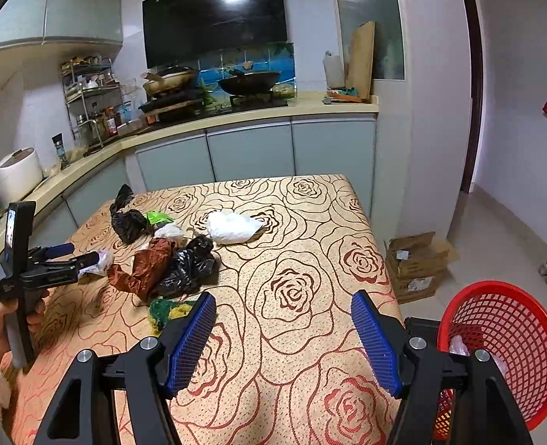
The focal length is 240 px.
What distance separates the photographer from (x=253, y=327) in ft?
0.722

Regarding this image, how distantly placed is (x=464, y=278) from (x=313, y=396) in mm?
1286

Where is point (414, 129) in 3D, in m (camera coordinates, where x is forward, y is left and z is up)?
(0.693, -0.486, 0.334)

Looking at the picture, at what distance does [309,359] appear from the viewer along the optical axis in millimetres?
183

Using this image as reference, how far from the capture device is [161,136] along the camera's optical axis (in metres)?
0.944

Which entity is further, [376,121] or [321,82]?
[321,82]

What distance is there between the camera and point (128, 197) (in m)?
0.385

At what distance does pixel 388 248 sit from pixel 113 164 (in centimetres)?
128.3

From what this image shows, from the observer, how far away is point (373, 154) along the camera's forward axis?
3.341 feet

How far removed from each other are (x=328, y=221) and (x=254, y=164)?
740 mm

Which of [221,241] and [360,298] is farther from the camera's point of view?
[221,241]

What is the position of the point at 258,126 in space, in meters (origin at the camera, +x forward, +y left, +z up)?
(0.952, 0.063, 0.401)

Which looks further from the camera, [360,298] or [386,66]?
[386,66]

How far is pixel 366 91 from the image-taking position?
892 millimetres

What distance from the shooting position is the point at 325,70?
125.8 centimetres

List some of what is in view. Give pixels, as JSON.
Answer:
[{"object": "red basket", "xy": [521, 331]}]

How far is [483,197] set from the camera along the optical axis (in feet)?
5.196

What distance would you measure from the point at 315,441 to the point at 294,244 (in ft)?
0.794
